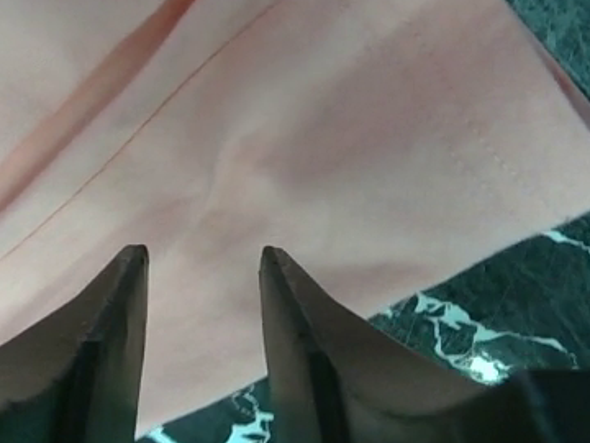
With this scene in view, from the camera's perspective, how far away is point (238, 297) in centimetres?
19.4

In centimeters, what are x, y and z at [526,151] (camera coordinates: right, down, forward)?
(5.3, -1.6, 15.6)

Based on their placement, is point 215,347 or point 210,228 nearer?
point 210,228

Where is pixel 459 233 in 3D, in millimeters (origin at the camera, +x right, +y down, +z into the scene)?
(42, 3, 173)

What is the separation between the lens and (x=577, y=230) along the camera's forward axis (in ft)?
0.573

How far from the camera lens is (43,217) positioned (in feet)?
0.600

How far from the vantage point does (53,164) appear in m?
0.173

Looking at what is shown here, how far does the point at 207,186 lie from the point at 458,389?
11.1 cm

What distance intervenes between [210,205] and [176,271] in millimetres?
27

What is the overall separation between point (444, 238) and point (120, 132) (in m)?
0.090

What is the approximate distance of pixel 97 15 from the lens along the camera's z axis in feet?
0.477

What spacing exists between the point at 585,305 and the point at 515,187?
48 millimetres

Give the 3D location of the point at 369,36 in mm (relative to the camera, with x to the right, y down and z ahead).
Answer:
(17, -42, 147)

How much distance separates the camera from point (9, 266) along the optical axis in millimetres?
195

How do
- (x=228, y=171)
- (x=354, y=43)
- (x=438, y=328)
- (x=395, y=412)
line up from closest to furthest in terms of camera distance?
(x=395, y=412)
(x=354, y=43)
(x=228, y=171)
(x=438, y=328)

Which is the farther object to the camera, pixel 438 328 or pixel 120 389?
pixel 438 328

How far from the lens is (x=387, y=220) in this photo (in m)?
0.174

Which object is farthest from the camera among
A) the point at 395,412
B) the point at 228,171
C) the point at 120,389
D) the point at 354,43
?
the point at 228,171

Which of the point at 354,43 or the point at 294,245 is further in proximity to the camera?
the point at 294,245

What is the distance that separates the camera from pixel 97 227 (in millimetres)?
183

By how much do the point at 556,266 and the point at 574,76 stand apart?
5.4cm

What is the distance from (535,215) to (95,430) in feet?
0.388

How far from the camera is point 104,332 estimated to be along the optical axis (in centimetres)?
9.6
